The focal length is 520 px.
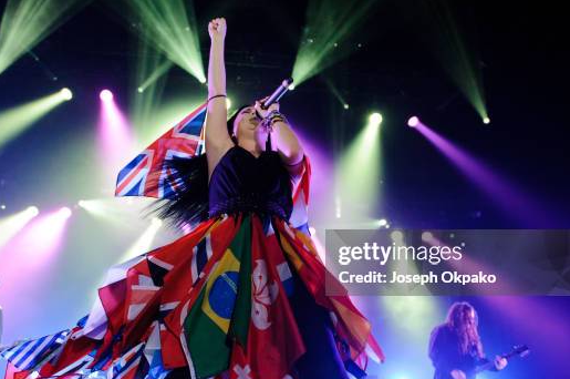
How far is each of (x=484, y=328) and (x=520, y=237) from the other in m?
1.39

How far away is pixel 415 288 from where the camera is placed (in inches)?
313

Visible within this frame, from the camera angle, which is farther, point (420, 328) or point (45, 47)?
point (420, 328)

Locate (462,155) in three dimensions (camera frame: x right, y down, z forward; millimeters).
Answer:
(2536, -484, 7616)

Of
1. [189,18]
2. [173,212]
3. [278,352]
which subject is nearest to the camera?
[278,352]

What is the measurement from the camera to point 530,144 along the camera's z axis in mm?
7009

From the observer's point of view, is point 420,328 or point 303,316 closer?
point 303,316

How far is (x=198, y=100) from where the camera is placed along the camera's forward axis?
7376mm

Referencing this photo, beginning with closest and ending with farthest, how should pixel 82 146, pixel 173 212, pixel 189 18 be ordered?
pixel 173 212, pixel 189 18, pixel 82 146

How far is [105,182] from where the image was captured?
24.1 ft

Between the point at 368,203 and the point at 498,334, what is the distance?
2.54 metres

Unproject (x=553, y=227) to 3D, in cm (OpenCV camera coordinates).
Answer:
(341, 49, 680)

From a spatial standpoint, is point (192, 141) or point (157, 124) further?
point (157, 124)

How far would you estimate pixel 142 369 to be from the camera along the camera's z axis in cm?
148

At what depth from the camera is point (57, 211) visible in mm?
7355

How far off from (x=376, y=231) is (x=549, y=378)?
2850 mm

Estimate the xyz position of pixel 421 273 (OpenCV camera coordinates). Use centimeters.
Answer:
(208, 128, 809)

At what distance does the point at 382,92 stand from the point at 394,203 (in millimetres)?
1645

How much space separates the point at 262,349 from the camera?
143 centimetres

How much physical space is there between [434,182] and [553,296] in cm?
215

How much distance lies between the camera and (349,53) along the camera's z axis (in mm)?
6766

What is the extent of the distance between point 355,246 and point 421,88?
9.33 ft

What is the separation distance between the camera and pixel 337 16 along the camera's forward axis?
19.9ft
